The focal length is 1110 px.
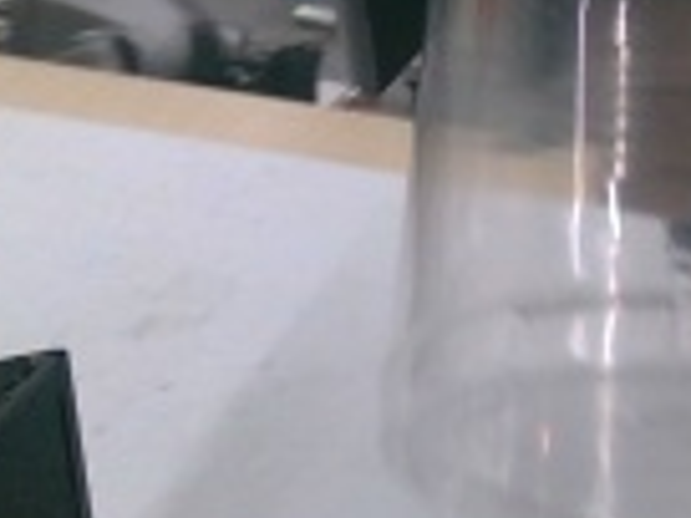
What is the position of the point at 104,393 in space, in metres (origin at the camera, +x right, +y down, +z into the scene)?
(-0.073, 0.042, 0.351)

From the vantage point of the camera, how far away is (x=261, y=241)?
1.481ft

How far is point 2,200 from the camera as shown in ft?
1.53

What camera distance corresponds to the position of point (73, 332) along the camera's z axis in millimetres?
382

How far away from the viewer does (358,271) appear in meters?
0.43

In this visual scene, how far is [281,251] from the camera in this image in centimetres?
44.4

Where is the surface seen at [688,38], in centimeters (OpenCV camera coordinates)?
(3.2, -2.1, 10.2)

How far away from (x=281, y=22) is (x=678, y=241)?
9.149ft

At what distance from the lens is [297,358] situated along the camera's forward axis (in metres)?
0.37

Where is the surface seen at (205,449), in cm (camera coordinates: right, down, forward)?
(-4.0, 5.6, 32.9)

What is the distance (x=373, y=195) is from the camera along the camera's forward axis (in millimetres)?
496

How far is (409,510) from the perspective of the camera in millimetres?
307

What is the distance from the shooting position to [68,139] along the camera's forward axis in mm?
528
